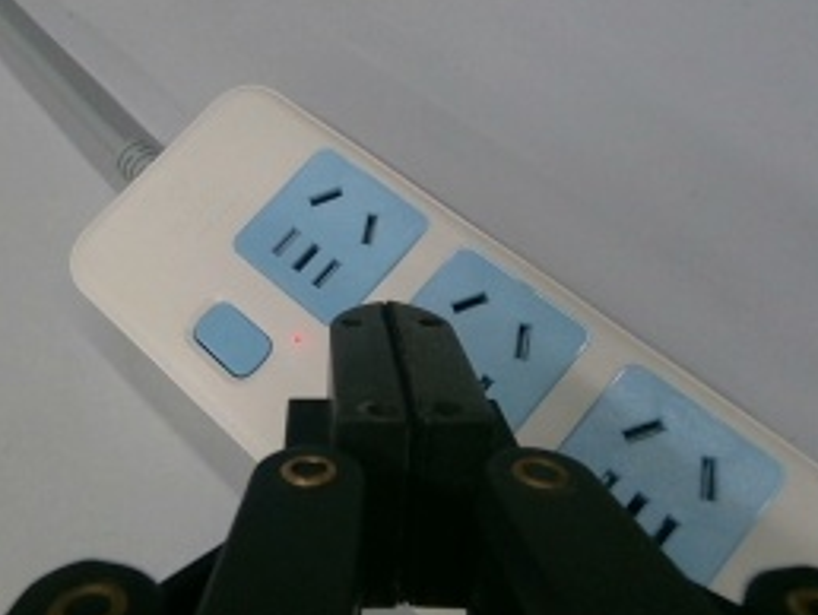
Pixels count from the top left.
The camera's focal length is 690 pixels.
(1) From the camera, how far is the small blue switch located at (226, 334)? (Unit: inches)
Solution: Roughly 6.1 inches.
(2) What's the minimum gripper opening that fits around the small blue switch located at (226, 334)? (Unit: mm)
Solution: I'd put it at 11 millimetres.
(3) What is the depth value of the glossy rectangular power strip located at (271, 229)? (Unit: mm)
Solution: Looks like 160 millimetres.
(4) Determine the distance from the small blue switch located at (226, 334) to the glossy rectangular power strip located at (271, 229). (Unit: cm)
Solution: That's roughly 2.7 centimetres.
